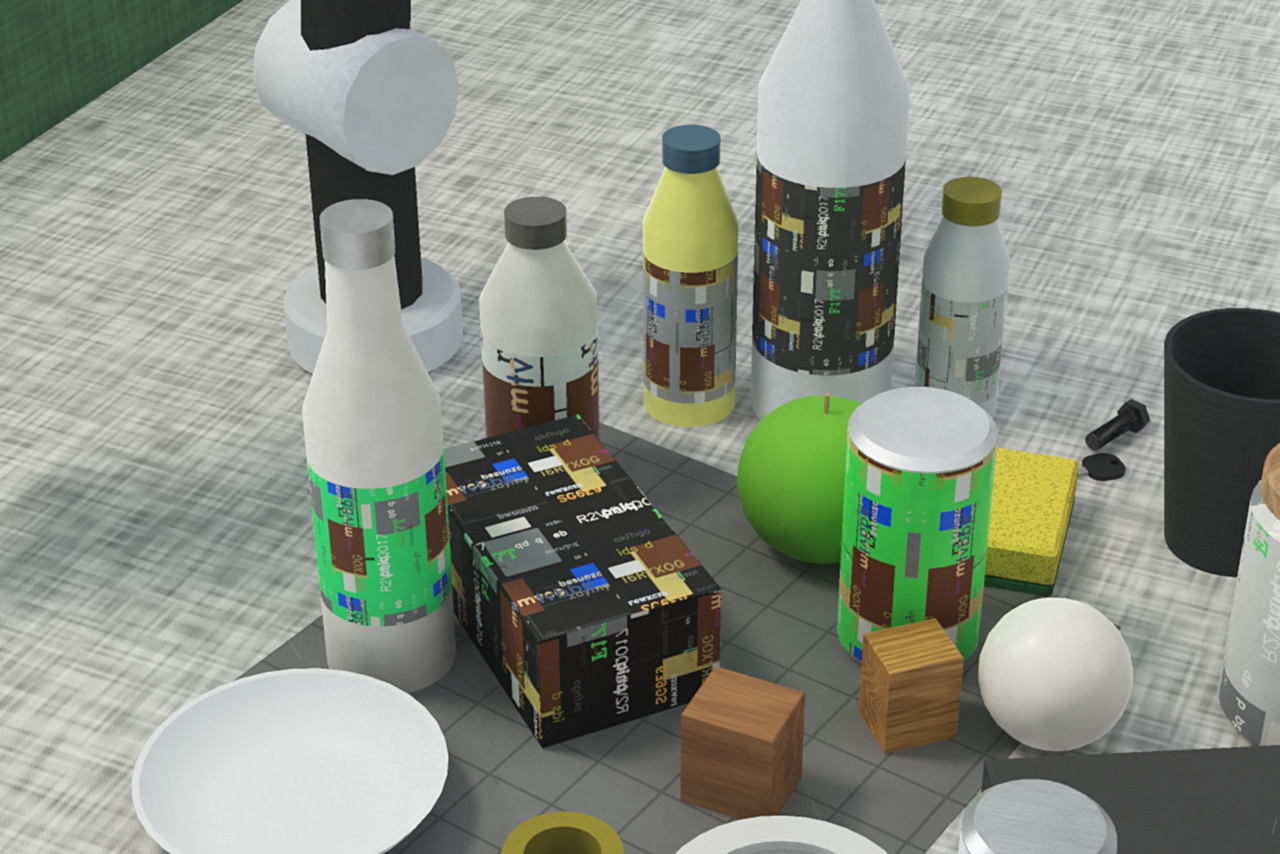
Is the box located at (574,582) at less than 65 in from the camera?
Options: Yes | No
Yes
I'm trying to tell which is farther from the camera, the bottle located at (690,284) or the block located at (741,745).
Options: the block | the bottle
the bottle
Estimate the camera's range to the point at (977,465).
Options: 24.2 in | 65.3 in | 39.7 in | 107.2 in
39.7 in
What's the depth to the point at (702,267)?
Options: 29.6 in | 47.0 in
47.0 in
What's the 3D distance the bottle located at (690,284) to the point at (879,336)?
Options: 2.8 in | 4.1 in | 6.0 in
4.1 in
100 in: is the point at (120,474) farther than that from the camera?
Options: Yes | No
No
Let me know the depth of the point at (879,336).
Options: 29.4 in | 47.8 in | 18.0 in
47.8 in
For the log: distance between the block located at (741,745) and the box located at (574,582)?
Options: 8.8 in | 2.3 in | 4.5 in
4.5 in
